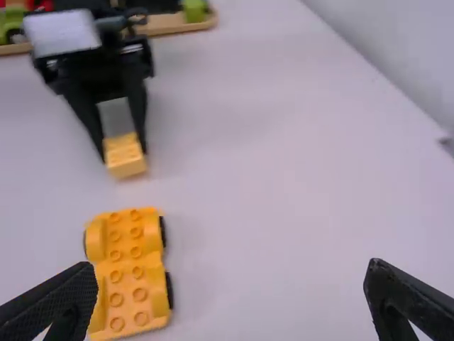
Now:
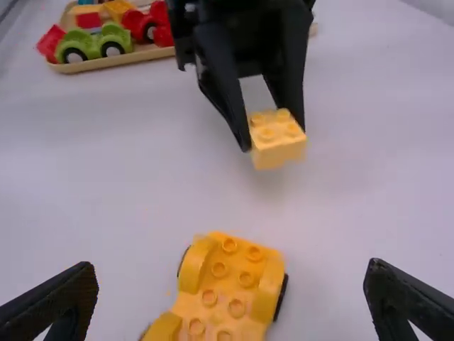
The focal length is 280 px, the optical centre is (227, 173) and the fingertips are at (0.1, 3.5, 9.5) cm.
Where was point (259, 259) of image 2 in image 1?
[139, 216]
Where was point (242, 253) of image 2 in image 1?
[125, 218]
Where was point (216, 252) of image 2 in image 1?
[109, 224]
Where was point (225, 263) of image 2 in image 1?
[117, 229]
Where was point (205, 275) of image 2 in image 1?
[107, 243]
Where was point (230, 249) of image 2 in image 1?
[116, 218]
